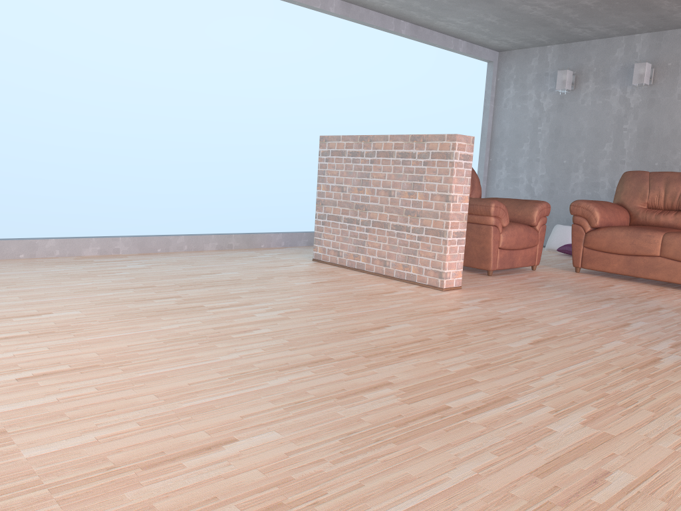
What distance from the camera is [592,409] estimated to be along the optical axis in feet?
6.64

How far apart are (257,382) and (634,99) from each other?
6.09 metres

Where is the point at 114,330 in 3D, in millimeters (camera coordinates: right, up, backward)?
(-1001, -332, -2615)

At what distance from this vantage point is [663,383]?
7.70ft

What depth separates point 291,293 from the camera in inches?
143

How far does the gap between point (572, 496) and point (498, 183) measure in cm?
678

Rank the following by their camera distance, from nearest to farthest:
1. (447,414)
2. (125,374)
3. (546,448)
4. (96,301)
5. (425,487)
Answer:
1. (425,487)
2. (546,448)
3. (447,414)
4. (125,374)
5. (96,301)

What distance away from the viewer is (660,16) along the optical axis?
5.80 meters

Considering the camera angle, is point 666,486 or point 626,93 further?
point 626,93

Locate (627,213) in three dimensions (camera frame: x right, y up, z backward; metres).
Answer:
(2.71, 0.40, -5.57)

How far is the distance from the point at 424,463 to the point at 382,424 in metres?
0.25

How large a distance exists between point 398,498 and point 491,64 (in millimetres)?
7317

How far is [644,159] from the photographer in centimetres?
648

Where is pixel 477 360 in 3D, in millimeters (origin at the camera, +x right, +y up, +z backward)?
(583, -445, -2504)

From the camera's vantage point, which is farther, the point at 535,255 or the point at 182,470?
the point at 535,255

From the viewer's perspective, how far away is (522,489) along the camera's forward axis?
57.5 inches

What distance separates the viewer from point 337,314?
3173 mm

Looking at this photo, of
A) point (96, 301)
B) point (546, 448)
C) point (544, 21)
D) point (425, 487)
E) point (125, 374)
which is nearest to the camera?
point (425, 487)

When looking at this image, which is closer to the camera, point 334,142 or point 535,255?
point 334,142

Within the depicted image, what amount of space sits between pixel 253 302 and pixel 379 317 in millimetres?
725

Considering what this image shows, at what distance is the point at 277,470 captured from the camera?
4.85 feet

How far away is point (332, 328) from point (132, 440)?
1.40 metres

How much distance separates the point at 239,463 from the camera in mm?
1503
